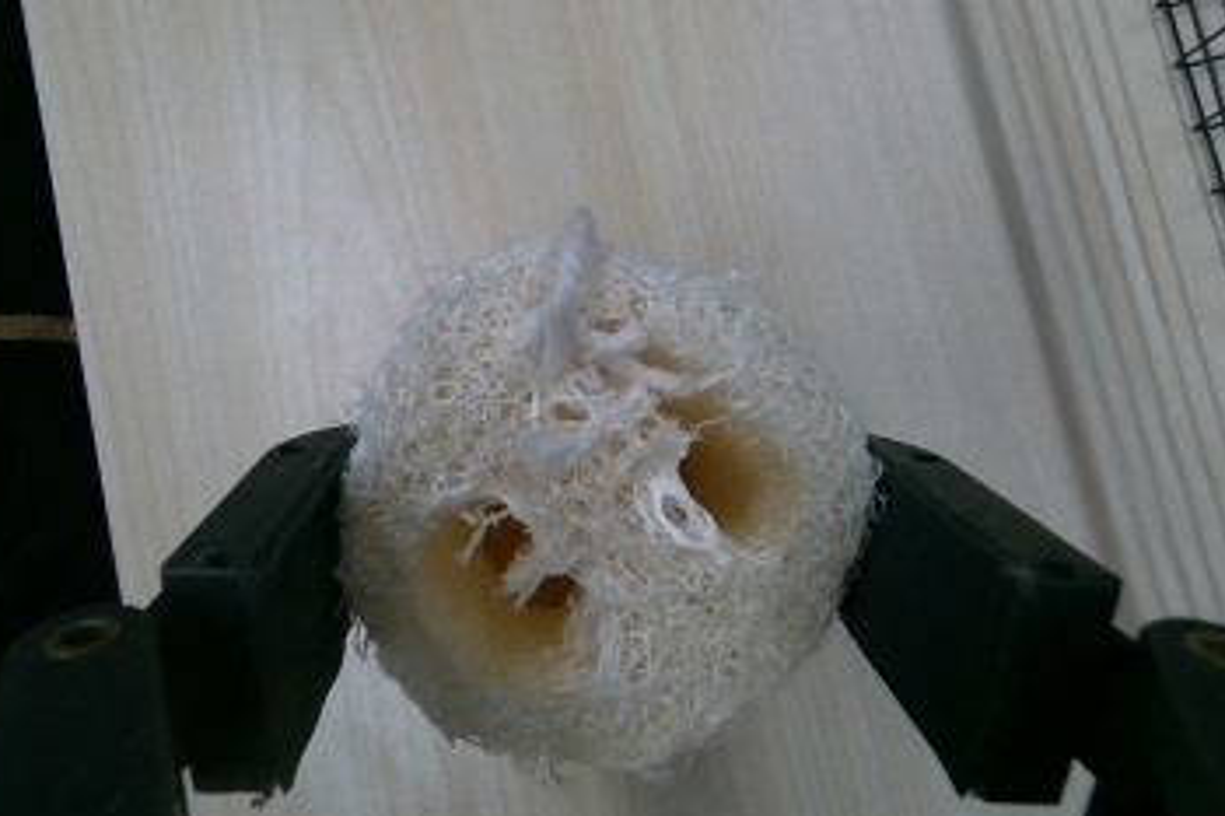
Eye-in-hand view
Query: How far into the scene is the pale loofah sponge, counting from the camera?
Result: 7.1 centimeters
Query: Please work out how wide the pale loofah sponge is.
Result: 5.3 centimeters
